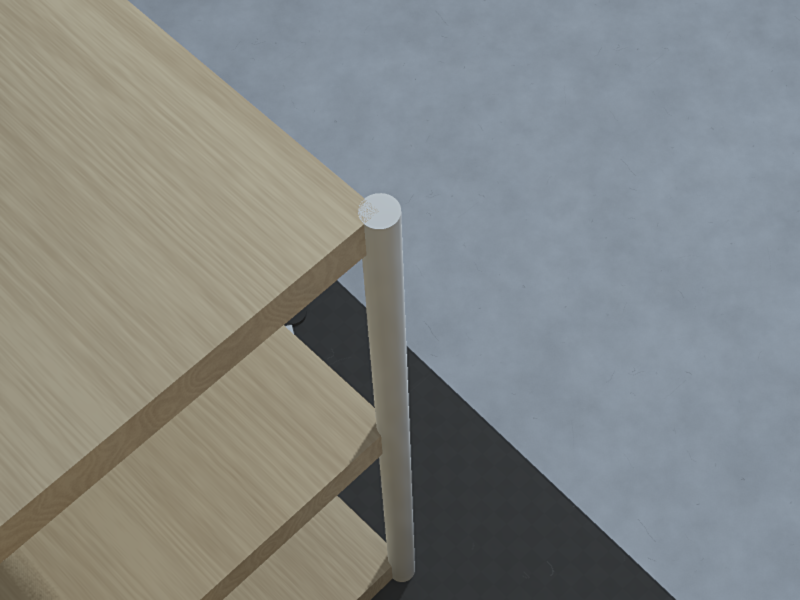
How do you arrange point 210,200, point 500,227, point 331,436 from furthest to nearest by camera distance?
point 500,227, point 331,436, point 210,200

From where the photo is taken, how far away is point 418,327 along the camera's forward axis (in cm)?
152.4

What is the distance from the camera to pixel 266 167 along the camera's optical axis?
0.43m

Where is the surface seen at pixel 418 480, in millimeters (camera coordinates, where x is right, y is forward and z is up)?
(9, 719, -92)

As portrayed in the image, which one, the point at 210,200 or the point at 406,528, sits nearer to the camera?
the point at 210,200

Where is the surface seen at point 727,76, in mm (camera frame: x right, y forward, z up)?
(391, 1686, 267)

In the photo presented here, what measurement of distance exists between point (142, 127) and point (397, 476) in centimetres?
20.4

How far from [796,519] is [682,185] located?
411 mm

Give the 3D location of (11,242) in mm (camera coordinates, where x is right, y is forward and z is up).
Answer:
(-115, 418, 17)

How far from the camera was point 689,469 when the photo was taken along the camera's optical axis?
4.704ft

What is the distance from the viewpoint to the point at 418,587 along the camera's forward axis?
690 mm

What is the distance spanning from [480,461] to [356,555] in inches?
3.36

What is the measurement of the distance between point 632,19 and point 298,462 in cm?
129.9

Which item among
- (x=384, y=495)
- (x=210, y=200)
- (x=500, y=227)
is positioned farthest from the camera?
(x=500, y=227)

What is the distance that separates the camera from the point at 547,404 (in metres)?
1.47

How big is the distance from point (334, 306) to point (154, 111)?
33.8 centimetres

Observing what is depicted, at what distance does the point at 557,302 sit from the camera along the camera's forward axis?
60.45 inches

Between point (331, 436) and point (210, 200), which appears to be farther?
point (331, 436)

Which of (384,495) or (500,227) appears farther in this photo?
(500,227)

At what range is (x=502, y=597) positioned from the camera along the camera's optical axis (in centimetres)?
68.7

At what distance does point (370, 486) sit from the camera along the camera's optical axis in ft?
2.35

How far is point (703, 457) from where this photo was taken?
144.0cm

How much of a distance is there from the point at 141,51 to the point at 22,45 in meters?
0.04
